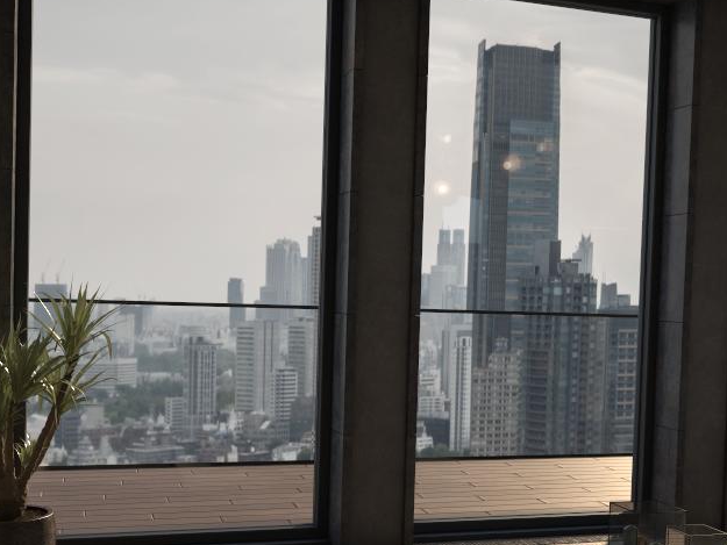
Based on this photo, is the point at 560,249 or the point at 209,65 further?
the point at 560,249

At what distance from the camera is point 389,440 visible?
5.14 metres

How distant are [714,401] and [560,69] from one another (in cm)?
205

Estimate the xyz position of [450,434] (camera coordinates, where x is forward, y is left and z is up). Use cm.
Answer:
(551, -47, -88)

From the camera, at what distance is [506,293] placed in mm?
5608

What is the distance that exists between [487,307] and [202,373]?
157cm

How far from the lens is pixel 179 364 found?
16.9 ft

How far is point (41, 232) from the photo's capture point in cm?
498

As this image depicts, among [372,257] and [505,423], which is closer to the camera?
[372,257]

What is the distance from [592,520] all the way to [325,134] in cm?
261

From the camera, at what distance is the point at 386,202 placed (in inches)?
203

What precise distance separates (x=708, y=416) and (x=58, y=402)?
3.50 meters

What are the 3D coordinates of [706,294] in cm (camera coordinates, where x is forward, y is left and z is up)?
(564, -192, -12)

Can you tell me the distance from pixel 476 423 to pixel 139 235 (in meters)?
2.03

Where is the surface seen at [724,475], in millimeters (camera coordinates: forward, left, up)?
(5660, -2048, -1154)

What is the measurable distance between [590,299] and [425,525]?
1.57 metres

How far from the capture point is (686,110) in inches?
222

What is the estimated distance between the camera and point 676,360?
5606mm

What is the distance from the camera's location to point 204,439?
5165mm

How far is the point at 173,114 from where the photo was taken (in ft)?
16.9
